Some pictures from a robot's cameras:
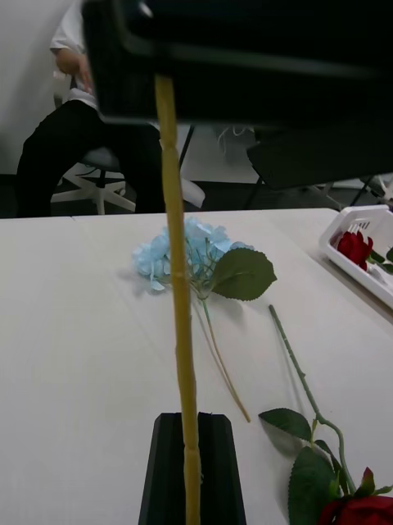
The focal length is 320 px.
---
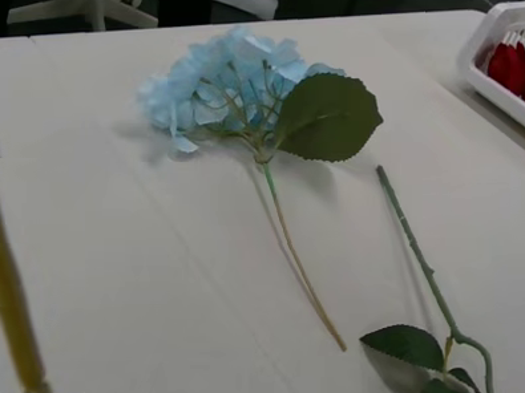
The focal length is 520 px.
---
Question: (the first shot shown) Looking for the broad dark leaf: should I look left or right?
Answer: right

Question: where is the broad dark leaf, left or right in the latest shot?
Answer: right

